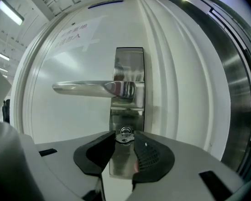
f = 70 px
* **farther object (the small silver key seen at (124,135) | the lever handle seen at (84,89)):** The small silver key.
* **depth at the steel lock plate seen at (129,68):** 0.14 m.
* **sensor-to-point (91,42) distance:** 0.17 m.
* **point (183,88)-point (149,130) closer to camera:** Point (183,88).
* **the steel lock plate seen at (129,68) ↔ point (132,71) distance:** 0.01 m.
* **point (110,50) depth from viewpoint:** 0.16 m.
